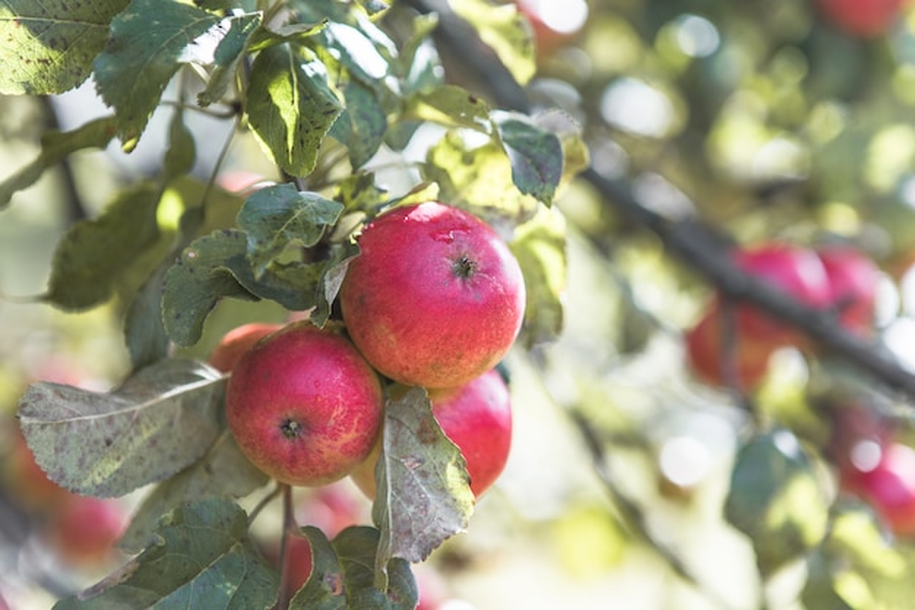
Question: Would you mind estimating how wide the green leaf at (123, 427) is, in m?
Answer: roughly 0.038 m

Question: Let's figure out how wide the large red apple at (433, 296) is. Report lengths in m.
Answer: roughly 0.069 m

Question: I'm about to grab the ripe apple cluster at (380, 345). How wide is it, in m?
Answer: roughly 0.124 m

Question: camera to the large red apple at (433, 296) distance pls
Report lengths in m.
Answer: roughly 0.649 m

